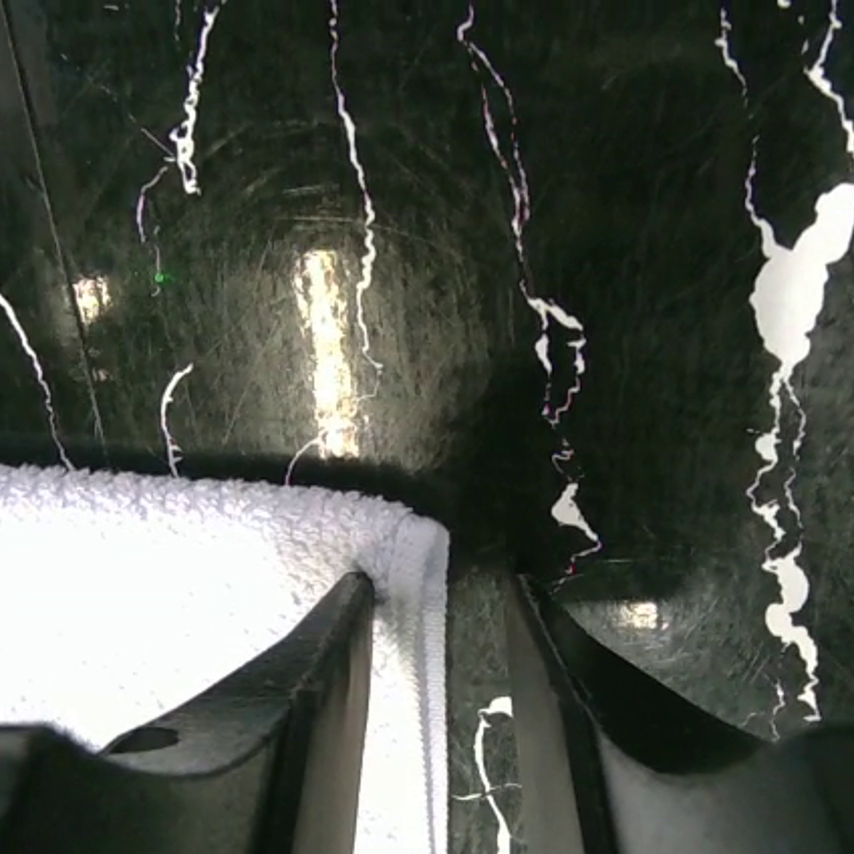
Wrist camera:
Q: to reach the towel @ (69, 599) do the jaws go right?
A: no
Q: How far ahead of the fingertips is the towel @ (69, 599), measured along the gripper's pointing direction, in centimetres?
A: Depth-wise, along the approach, the towel @ (69, 599) lies in front of the fingers by 0.8 centimetres.
